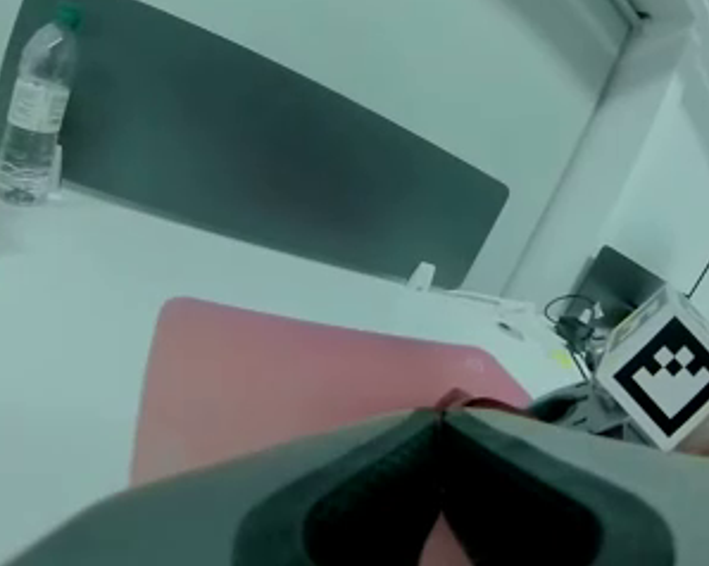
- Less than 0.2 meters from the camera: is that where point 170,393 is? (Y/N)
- N
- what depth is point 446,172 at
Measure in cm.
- 56.6 centimeters
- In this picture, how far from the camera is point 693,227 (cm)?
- 113.4 centimeters
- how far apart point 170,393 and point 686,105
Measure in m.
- 1.515 meters
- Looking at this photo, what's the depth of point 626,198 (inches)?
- 32.7 inches
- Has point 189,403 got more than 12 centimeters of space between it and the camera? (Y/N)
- Y
